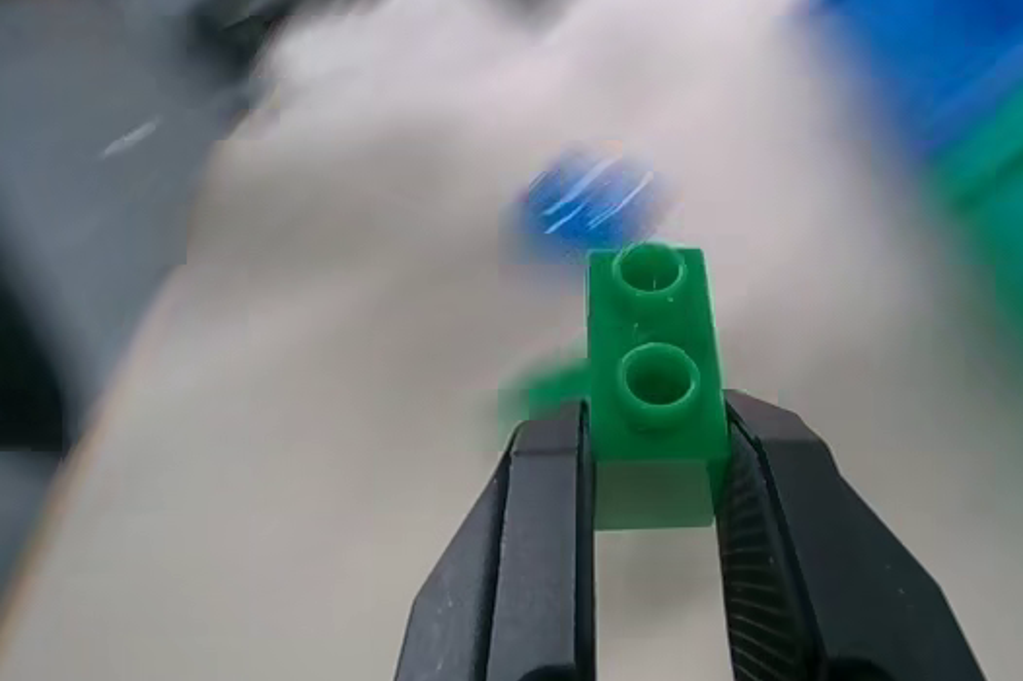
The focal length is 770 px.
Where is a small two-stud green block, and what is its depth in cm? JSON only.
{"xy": [654, 372], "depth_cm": 9.3}
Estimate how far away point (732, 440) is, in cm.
8.7
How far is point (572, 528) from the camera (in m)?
0.068
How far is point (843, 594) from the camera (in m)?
0.063
